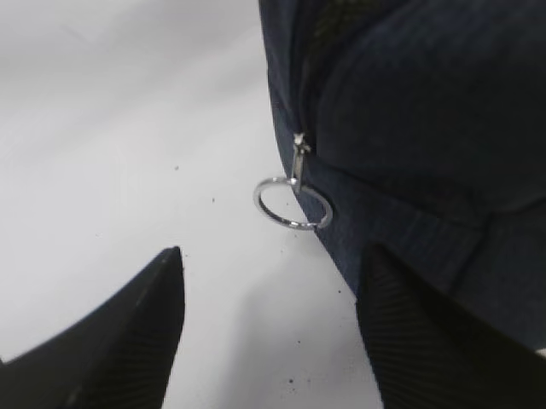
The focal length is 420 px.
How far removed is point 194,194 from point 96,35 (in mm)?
192

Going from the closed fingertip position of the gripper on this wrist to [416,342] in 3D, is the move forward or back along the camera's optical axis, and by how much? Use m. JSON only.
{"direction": "back", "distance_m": 0.040}

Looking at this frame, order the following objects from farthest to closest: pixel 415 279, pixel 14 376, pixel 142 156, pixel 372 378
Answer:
pixel 142 156 → pixel 372 378 → pixel 415 279 → pixel 14 376

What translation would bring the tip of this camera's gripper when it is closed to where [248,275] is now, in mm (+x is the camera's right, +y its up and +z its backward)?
(-12, -17, -82)

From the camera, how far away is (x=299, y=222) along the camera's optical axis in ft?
0.705

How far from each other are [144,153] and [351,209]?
16.4 cm

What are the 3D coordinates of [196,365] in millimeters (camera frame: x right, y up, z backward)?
(-34, -77, -182)

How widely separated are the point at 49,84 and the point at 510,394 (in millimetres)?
334

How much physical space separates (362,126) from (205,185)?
0.151 m

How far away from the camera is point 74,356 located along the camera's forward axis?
70mm

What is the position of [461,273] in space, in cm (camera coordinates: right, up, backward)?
(5.1, -2.3, -11.6)

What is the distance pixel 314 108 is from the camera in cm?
11.0

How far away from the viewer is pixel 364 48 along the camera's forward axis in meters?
0.088

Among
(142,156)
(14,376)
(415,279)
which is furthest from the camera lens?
(142,156)

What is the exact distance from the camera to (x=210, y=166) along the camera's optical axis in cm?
24.5

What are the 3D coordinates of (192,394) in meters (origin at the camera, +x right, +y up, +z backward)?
(-0.034, -0.086, -0.175)

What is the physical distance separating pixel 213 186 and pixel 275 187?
3.5cm

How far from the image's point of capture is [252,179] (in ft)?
0.773

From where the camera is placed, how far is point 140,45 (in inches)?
12.76

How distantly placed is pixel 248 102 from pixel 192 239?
103 mm

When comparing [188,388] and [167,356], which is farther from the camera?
[188,388]

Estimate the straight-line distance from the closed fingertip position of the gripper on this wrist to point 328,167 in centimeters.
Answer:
3.6

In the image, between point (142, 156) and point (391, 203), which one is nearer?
point (391, 203)

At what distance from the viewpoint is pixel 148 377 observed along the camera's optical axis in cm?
8.9

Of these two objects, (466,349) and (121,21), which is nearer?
(466,349)

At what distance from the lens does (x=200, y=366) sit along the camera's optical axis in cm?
18.2

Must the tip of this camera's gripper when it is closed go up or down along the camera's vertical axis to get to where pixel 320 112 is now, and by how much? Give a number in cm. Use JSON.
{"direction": "up", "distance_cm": 4.5}
